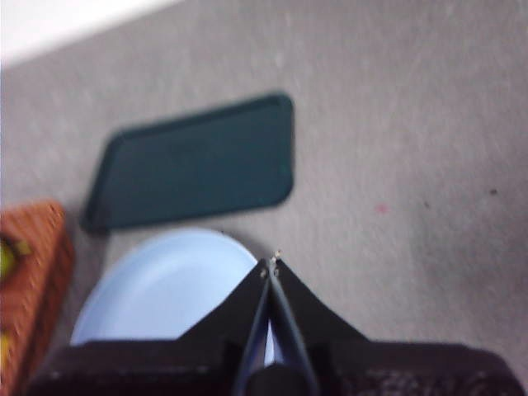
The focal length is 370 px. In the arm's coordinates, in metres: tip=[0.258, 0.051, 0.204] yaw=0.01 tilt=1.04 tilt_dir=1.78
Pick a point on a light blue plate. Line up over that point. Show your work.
Light blue plate: pixel (167, 284)
Going straight down, the gripper lands at: (351, 377)
Offset right in the picture ≈ -0.174 m
Offset up in the picture ≈ 0.096 m
Picture right, in the arm's axes = (cos(yaw), sin(yaw)) = (cos(0.01), sin(0.01)) = (1.000, 0.010)
Picture up, in the arm's axes = (-sin(yaw), cos(yaw)) = (-0.010, 1.000)
Move = offset right * picture right + offset up * picture up = -0.174 * (1.000, 0.010) + 0.096 * (-0.010, 1.000) = (-0.175, 0.094) m
New position = tip + move = (0.258, 0.051) + (-0.175, 0.094) = (0.083, 0.145) m
Length of the move = sqrt((-0.175)^2 + 0.094^2) = 0.199 m
Lined up to begin with (within 0.02 m)? 0.199 >= 0.02, so no
